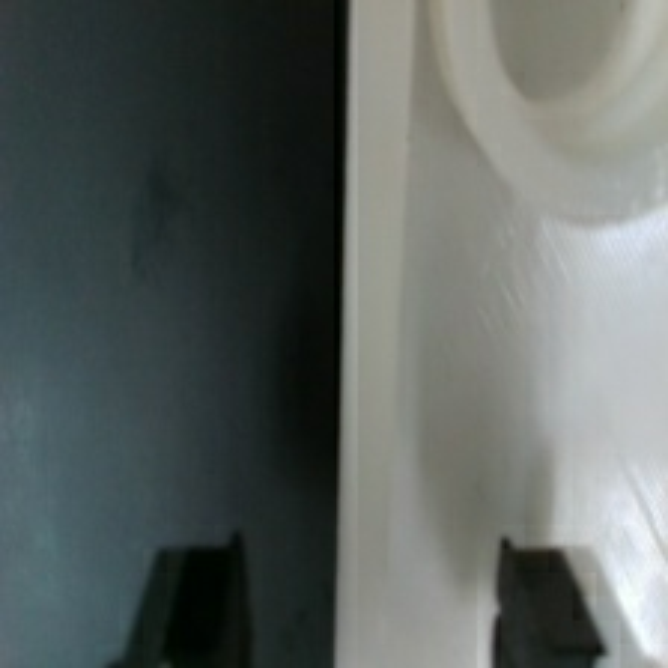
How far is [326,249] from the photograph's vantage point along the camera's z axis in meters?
0.084

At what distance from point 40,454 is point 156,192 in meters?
0.043

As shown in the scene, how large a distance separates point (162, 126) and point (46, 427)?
45 millimetres

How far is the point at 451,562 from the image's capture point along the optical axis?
0.093 meters

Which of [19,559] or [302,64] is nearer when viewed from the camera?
[302,64]

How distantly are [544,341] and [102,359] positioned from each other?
0.083 metres

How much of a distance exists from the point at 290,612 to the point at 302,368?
3.2 cm

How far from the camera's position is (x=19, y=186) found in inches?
3.44

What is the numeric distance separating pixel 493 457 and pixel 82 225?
8.0cm

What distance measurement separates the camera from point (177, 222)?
0.086 metres

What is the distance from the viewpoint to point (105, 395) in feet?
0.309

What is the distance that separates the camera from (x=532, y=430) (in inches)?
3.40

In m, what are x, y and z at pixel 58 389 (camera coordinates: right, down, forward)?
(-0.056, 0.007, 0.095)

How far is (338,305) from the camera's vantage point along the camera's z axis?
0.086m

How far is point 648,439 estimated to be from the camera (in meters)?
0.085

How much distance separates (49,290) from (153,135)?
29 millimetres

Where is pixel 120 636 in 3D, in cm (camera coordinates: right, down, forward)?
(-4.9, 3.9, 10.6)

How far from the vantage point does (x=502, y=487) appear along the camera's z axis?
0.292 ft

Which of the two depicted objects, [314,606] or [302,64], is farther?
[314,606]

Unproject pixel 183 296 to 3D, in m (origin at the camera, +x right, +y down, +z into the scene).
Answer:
(-0.029, -0.003, 0.089)
